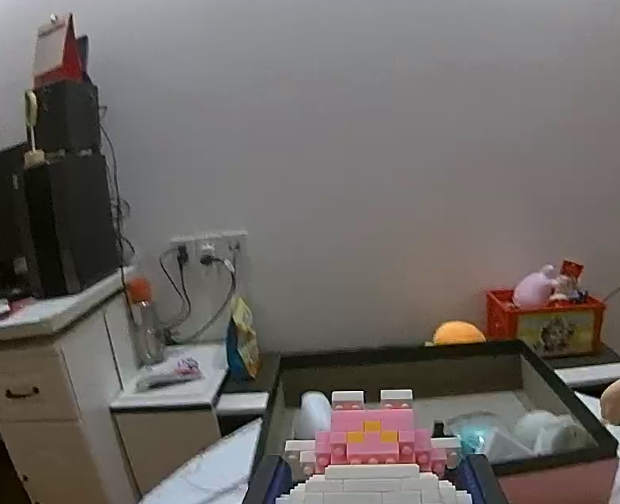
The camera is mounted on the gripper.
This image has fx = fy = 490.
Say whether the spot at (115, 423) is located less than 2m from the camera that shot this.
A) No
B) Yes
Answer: B
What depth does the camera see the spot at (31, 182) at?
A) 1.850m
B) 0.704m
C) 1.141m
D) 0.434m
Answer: C
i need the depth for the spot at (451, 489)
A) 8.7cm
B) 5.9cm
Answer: A
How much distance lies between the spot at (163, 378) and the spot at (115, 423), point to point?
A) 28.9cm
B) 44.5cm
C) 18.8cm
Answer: C
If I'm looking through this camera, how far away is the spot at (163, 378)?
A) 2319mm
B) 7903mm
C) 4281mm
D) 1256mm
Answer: D
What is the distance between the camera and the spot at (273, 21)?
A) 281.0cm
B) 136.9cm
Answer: B
